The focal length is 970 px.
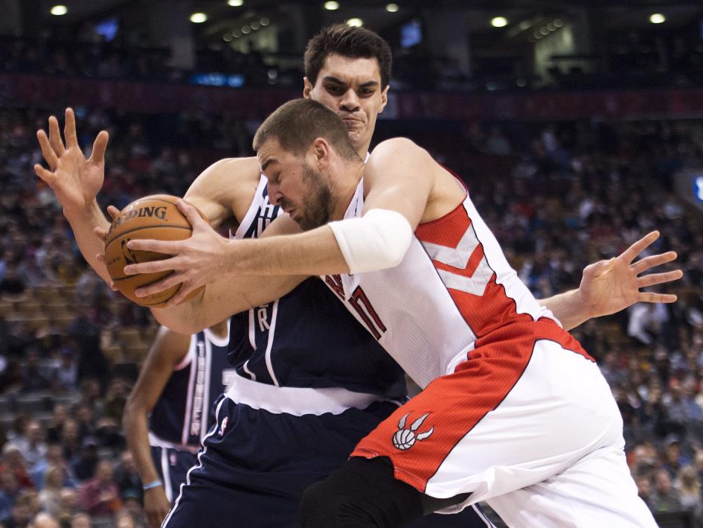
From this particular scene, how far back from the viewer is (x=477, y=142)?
78.8 ft

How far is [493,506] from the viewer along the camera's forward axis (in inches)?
123

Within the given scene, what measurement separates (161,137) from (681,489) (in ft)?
48.3

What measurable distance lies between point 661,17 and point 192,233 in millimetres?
27542

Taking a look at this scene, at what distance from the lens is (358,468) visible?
9.35ft

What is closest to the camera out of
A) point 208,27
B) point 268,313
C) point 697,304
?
point 268,313

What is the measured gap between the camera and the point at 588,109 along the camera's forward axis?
2442 cm

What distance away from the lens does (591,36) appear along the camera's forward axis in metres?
26.8

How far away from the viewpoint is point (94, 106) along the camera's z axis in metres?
19.6

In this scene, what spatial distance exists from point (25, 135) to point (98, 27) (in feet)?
26.5

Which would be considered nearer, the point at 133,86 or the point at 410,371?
the point at 410,371

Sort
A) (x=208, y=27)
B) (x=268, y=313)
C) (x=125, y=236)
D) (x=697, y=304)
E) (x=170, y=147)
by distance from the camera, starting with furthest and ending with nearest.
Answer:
(x=208, y=27)
(x=170, y=147)
(x=697, y=304)
(x=268, y=313)
(x=125, y=236)

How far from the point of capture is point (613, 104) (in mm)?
24529

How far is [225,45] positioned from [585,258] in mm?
11841

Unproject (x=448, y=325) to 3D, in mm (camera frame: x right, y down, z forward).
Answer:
(310, 198, 3113)

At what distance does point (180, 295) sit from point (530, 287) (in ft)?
43.2

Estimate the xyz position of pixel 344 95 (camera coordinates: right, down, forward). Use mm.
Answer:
(-29, -655, 3787)

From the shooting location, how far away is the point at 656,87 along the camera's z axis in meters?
24.7

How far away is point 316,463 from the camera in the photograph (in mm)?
3342

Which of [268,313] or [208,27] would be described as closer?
[268,313]

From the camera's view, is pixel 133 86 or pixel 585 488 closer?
pixel 585 488

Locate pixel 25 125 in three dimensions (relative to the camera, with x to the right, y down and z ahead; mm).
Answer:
(-5868, -2492, 17518)

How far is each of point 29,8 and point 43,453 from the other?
15608 mm
